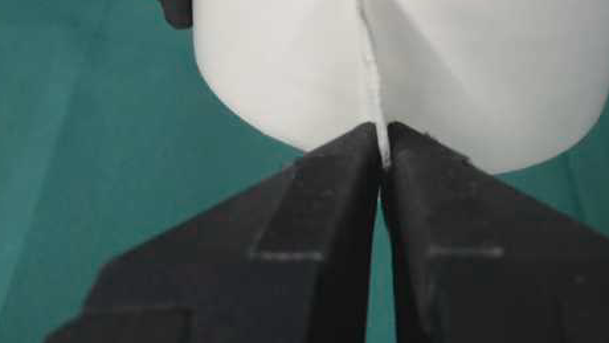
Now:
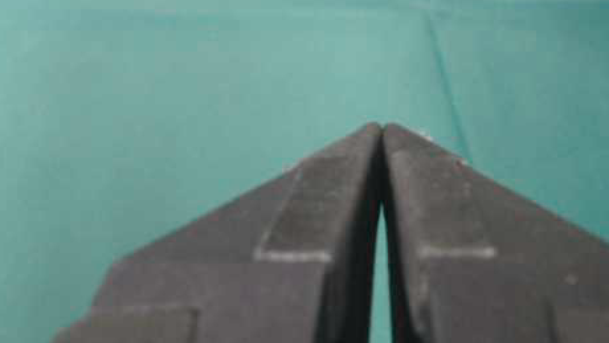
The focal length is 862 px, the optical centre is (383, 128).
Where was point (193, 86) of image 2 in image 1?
hidden
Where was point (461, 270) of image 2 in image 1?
on the gripper
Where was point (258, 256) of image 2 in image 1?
on the gripper
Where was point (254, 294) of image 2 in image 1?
on the gripper
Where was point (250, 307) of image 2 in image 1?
on the gripper
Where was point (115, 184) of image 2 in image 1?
hidden
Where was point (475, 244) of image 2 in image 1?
on the gripper
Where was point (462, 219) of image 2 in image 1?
on the gripper
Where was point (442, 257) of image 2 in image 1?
on the gripper
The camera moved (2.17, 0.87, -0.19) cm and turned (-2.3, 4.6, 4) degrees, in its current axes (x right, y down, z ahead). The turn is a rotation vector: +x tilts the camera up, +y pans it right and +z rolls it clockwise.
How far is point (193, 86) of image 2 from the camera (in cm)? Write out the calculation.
In image 1: hidden, so can't triangulate
Depth by eye ≈ 40.5 cm
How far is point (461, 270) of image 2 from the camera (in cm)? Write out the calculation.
In image 1: it moves with the camera, so can't triangulate
Depth by eye ≈ 8.2 cm
